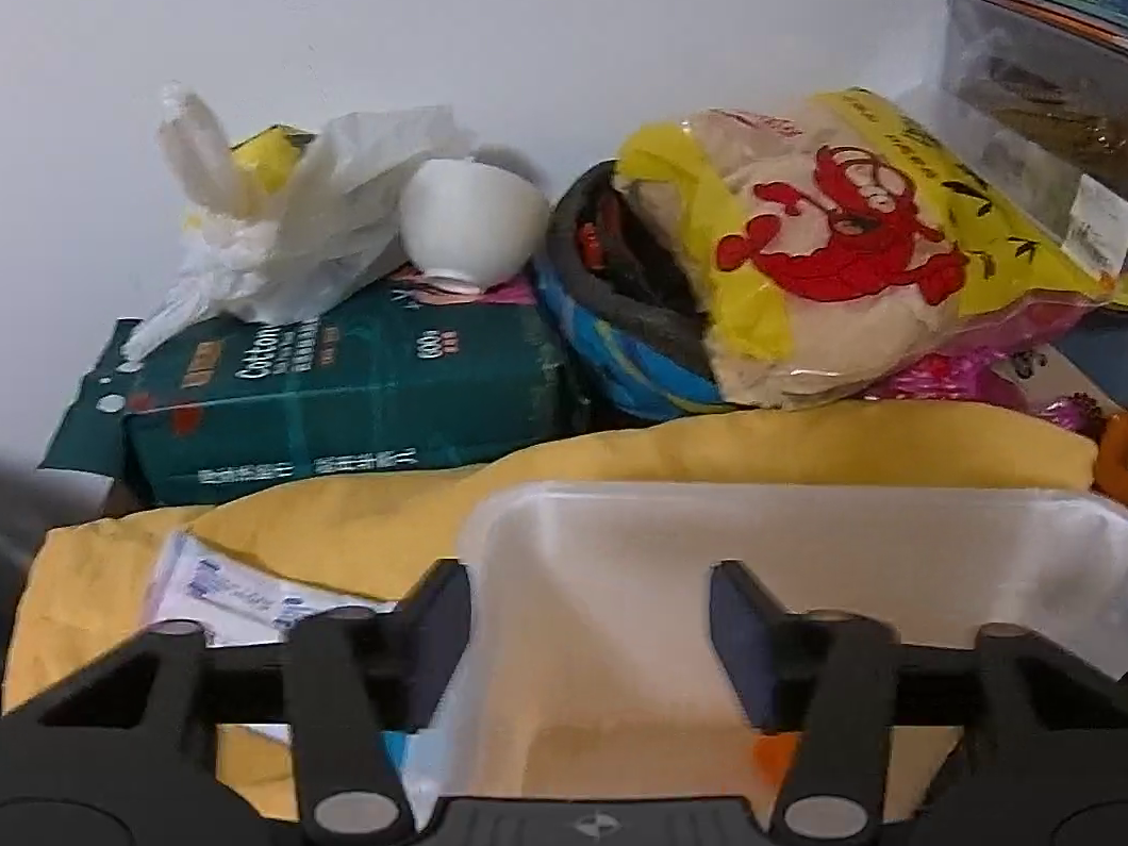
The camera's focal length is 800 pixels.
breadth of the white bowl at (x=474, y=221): 8.9 cm.
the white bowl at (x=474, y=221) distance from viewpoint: 46.8 cm.
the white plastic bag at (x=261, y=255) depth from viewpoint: 39.8 cm.
